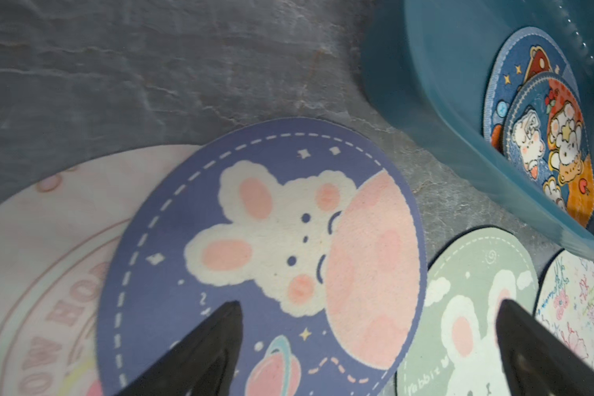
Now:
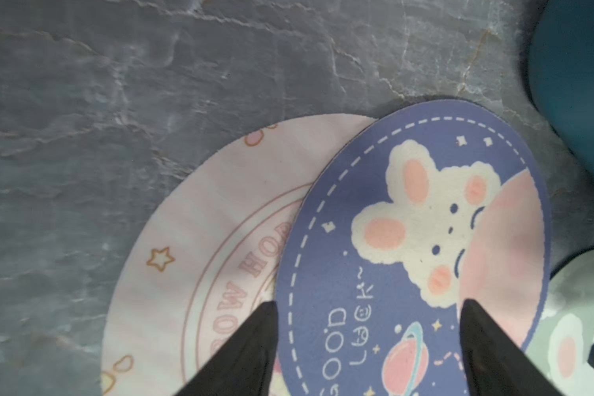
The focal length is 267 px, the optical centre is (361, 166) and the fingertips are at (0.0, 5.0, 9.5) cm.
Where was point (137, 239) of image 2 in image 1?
out of view
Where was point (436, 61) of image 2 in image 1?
[267, 84]
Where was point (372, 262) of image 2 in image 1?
[216, 286]
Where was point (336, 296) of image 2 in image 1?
[177, 327]
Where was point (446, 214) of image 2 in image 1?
[297, 225]
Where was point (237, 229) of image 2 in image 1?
[39, 279]
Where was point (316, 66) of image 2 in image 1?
[124, 104]
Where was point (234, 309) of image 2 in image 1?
[46, 365]
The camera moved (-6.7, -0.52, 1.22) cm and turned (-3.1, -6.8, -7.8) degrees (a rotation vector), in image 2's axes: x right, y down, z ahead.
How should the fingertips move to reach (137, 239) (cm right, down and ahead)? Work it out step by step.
Match in image 1: out of view, so can't triangulate
Depth: about 9.7 cm
Right of the camera = (x - centre x) * depth / focal length = (137 - 361) * 9.7 / 267 = -8.1 cm
Down from the camera = (y - centre y) * depth / focal length = (239 - 166) * 9.7 / 267 = 2.7 cm
From the fingertips = (right, down, depth) - fingertips = (-8.1, 2.7, 9.7) - (0.0, 5.0, 9.5) = (-8.1, -2.3, 0.2) cm
Would closing now pinch that exact spot? no
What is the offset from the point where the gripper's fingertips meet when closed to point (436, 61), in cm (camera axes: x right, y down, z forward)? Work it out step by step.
Match in image 1: (267, 84)
Lens distortion: small
With the camera's turn undone = (267, 84) rotated by (3.1, 6.8, 7.8) degrees = (312, 61)
Disparity in x = 312 - 436 = -124 px
Pixels from centre = 312 - 361 = -49 px
Depth = (focal length * move right - pixels from centre * move ahead) / disparity = (267 * (-6.7) - (-49) * 1.22) / (-124) = (-1788.9 - (-59.78)) / (-124) = -1729.12 / (-124) = 13.9 cm
Right of the camera: about 3.9 cm
Down from the camera: about -5.2 cm
From the fingertips = (right, down, depth) - fingertips = (3.9, -5.2, 13.9) - (0.0, 5.0, 9.5) = (3.9, -10.2, 4.4) cm
Would closing now pinch that exact spot? no
